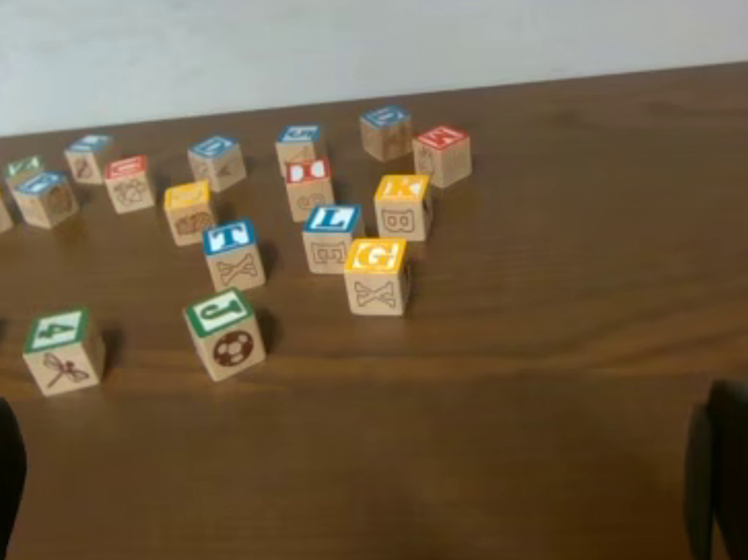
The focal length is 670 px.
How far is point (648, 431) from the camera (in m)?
0.275
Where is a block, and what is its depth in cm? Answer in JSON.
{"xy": [221, 318], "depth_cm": 33.1}
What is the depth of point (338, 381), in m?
0.324
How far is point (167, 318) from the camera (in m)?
0.385
